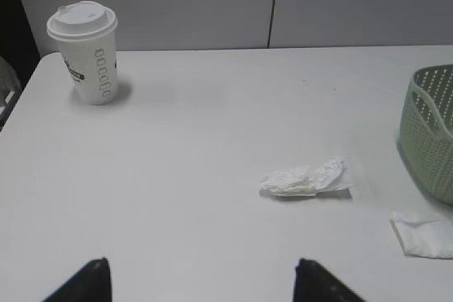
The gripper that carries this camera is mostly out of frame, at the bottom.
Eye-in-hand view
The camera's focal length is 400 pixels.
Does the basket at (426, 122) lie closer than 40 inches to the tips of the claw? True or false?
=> true
